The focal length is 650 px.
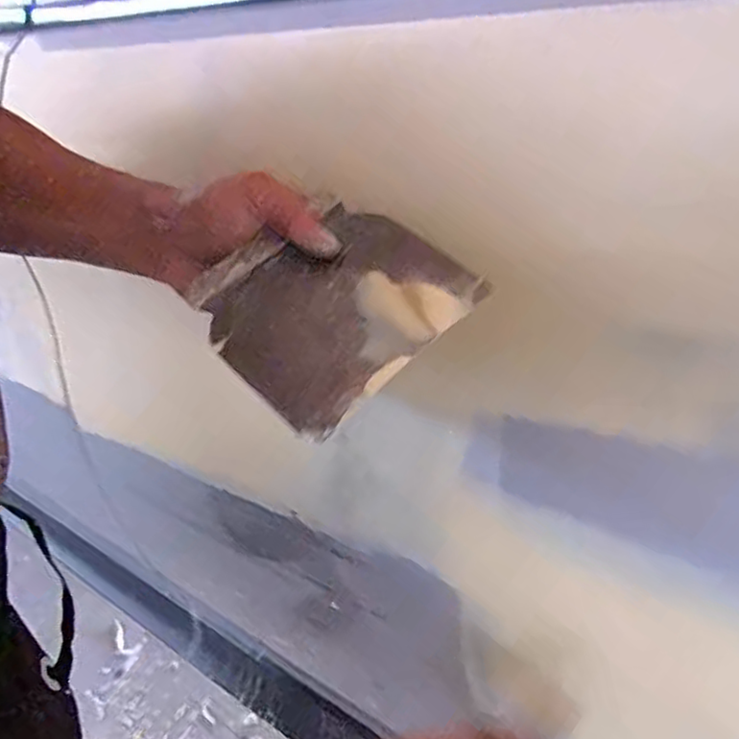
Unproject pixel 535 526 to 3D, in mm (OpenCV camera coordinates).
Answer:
(106, 100, 417)

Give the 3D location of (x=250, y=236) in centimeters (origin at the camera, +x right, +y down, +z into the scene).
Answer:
(-6.3, -7.0, 34.5)

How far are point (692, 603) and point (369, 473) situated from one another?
0.739 feet

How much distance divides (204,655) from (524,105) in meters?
0.855

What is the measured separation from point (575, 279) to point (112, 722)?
4.052ft

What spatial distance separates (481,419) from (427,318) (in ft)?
0.416

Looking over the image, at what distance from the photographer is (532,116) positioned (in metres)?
0.334

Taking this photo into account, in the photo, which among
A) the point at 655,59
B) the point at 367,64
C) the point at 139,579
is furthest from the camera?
the point at 139,579

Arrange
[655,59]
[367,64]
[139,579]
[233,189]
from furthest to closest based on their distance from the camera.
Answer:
1. [139,579]
2. [367,64]
3. [233,189]
4. [655,59]

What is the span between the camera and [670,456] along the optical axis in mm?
350

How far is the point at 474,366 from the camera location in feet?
1.302

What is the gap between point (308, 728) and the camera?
814 mm

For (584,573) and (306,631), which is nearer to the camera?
(584,573)

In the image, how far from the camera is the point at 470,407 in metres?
0.413

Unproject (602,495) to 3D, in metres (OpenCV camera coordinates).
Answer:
(0.136, 0.074, 0.383)

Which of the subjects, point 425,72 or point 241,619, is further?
point 241,619

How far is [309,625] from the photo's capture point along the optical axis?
79.6 centimetres

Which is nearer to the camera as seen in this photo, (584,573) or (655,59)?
(655,59)

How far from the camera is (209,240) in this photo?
0.350m

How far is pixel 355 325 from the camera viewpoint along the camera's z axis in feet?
1.035

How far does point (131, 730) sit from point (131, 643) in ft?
0.615

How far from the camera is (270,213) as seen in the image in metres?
0.342

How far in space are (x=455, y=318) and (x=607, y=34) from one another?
14.6cm
